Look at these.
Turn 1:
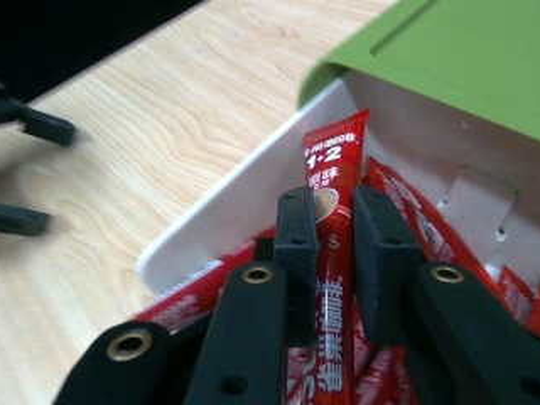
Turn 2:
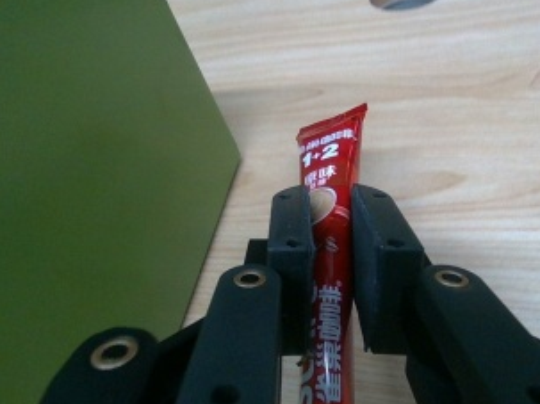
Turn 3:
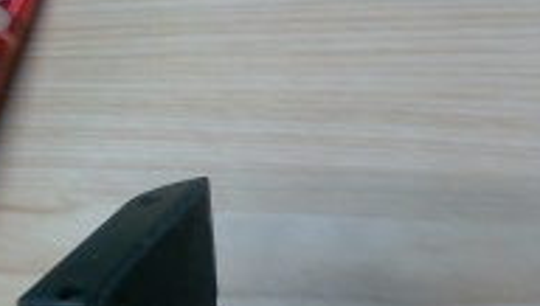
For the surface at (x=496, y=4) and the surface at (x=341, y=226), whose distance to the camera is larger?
The surface at (x=496, y=4) is deeper.
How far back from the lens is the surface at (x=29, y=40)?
That's 19.1 centimetres.
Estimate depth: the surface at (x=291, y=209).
13.5 centimetres, roughly.
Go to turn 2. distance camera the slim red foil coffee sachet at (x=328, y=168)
About 12.3 centimetres from the camera.
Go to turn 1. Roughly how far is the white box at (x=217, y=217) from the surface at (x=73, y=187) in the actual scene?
Best guess: 22.6 centimetres.
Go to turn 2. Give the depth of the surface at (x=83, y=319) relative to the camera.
About 10.4 centimetres from the camera.
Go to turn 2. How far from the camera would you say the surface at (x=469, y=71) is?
About 18.6 centimetres.
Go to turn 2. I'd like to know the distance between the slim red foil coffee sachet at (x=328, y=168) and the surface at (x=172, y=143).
Approximately 5.8 centimetres.
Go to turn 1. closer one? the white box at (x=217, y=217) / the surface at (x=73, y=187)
The white box at (x=217, y=217) is closest.
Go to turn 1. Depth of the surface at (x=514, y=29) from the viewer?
Roughly 14.1 centimetres from the viewpoint.
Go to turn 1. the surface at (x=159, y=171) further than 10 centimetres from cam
yes
